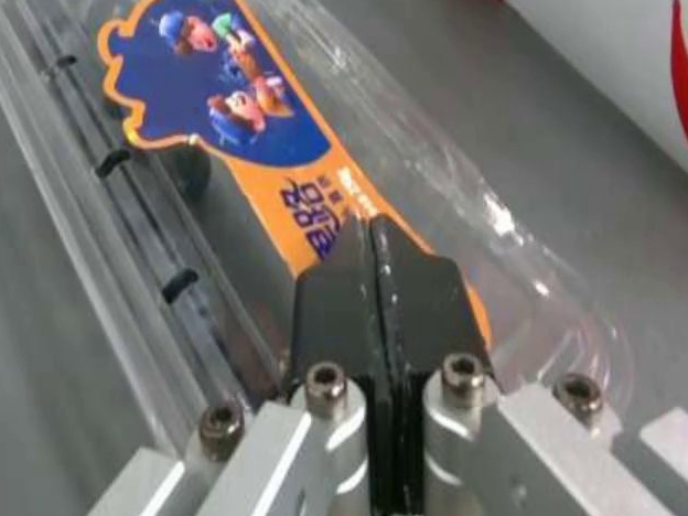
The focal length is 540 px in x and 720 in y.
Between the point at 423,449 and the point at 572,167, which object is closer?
the point at 423,449

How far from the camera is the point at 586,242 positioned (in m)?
0.231

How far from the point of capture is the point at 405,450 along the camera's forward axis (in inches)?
4.19

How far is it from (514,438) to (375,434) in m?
0.028

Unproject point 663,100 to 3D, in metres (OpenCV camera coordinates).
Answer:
(0.170, -0.063, 0.289)

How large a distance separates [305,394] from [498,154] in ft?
0.589

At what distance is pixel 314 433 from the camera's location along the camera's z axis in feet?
0.294

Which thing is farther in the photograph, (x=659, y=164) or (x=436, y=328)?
(x=659, y=164)

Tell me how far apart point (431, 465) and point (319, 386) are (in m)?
0.023

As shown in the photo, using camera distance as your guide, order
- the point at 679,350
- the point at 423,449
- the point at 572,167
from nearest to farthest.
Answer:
the point at 423,449 < the point at 679,350 < the point at 572,167

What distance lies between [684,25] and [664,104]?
34 mm

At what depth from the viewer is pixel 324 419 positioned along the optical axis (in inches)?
3.70

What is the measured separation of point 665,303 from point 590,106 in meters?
0.112

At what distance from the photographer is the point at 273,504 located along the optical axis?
78mm

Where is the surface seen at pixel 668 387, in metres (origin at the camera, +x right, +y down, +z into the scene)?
(0.115, 0.034, 0.197)

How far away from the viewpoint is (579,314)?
0.209 metres

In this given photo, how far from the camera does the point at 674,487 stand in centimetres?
8.1

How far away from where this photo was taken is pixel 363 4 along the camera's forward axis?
293 millimetres

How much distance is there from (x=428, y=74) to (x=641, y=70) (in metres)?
0.121

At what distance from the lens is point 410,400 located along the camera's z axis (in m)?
0.102

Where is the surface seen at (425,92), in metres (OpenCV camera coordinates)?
(0.039, -0.061, 0.261)

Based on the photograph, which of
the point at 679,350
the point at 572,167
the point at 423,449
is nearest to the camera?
the point at 423,449
